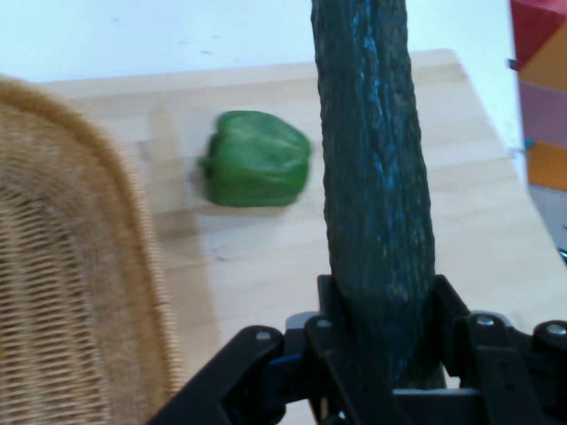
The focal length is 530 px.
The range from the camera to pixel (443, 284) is 6.5 inches.
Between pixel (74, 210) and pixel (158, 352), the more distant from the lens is pixel (74, 210).
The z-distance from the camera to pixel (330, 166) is 6.7 inches.
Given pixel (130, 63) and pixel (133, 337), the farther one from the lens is pixel (130, 63).
